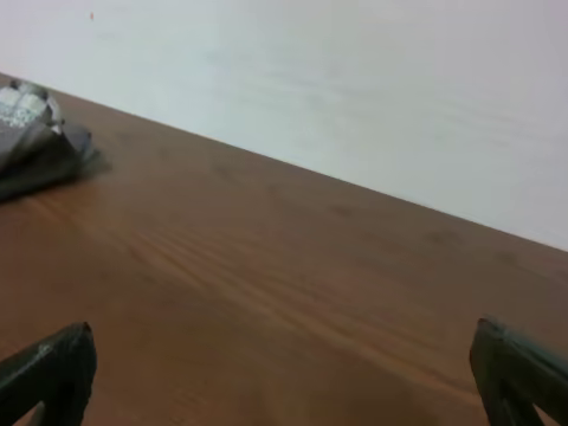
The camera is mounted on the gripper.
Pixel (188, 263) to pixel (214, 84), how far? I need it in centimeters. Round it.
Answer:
39cm
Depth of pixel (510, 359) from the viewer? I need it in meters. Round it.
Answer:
0.08m
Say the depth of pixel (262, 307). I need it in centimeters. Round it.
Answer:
35cm
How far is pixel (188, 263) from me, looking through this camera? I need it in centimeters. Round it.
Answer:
39cm
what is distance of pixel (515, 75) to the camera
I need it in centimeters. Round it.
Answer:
49cm
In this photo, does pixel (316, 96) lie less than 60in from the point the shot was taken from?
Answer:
yes
